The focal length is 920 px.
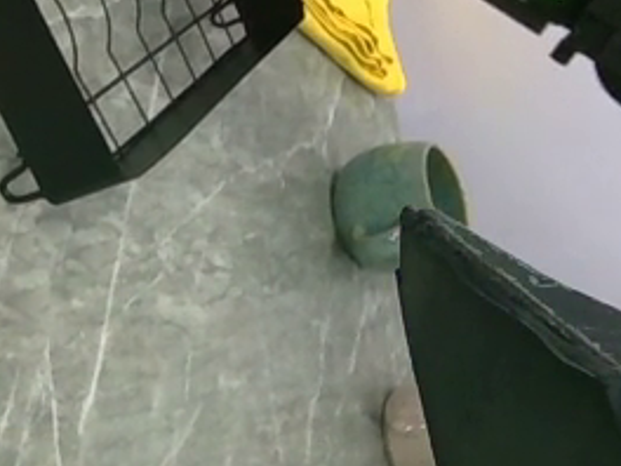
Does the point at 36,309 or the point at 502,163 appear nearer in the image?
the point at 36,309

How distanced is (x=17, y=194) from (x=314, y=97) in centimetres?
38.2

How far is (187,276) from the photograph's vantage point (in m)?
0.577

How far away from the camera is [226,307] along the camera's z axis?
608mm

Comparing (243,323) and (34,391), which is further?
(243,323)

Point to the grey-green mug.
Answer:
(396, 196)

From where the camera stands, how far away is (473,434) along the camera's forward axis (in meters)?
0.120

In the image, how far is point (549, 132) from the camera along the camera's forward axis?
0.921 meters

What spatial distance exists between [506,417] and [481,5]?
910 millimetres

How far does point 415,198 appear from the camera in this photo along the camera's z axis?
733 mm

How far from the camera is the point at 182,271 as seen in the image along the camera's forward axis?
0.573 meters

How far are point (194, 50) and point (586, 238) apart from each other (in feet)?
1.441

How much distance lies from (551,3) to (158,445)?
31.0 cm

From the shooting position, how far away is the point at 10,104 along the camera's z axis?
0.422 meters

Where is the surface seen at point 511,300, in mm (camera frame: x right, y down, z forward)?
(22, 7, 108)

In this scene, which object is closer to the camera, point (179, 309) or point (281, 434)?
point (179, 309)

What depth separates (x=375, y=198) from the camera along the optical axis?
747 millimetres

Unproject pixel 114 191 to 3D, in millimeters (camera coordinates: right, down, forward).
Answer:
(-114, -24, 529)

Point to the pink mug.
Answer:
[408, 434]
